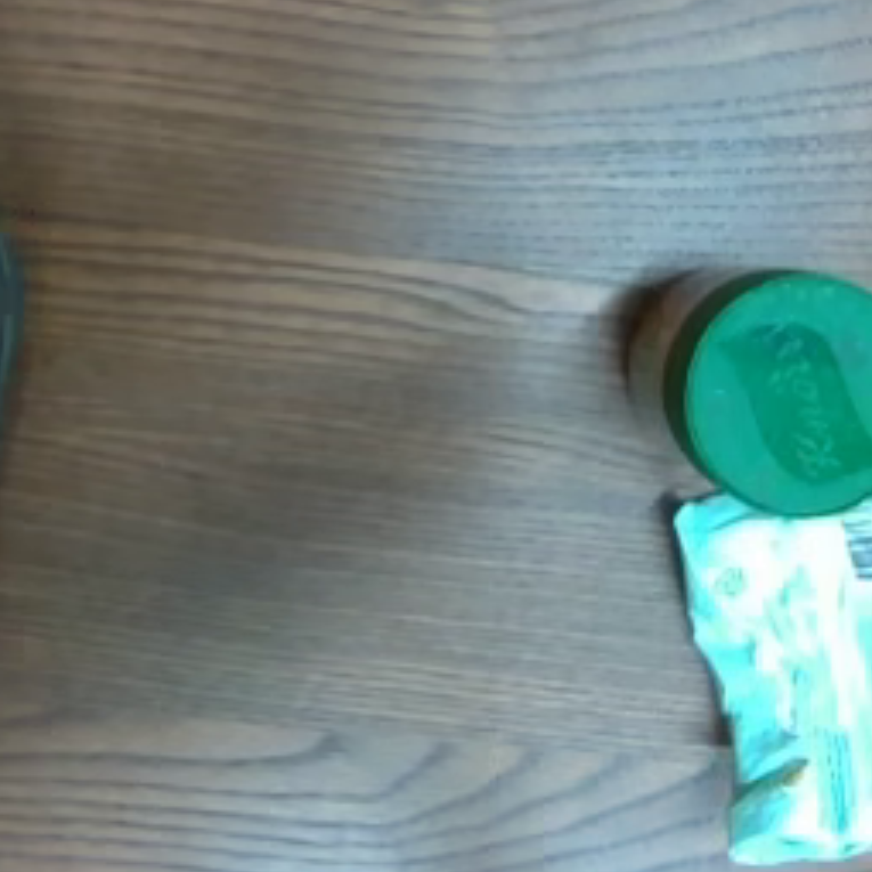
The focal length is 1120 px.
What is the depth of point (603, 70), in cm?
37.0
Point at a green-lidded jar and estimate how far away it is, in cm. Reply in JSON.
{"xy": [774, 364], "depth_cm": 29.3}
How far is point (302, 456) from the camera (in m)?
0.370
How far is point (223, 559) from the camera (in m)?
0.371
